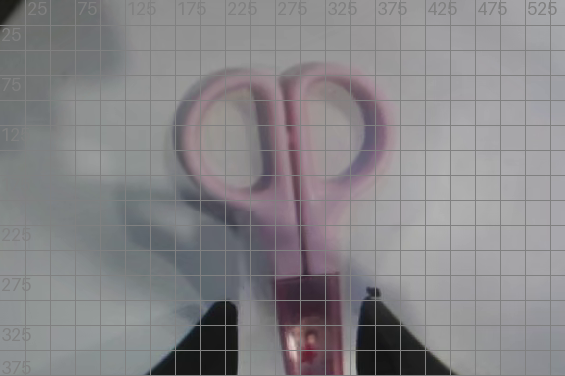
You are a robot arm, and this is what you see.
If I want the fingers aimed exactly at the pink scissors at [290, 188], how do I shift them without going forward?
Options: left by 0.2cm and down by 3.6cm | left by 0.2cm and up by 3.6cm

left by 0.2cm and up by 3.6cm

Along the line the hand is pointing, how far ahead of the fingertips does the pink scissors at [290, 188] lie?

1.1cm

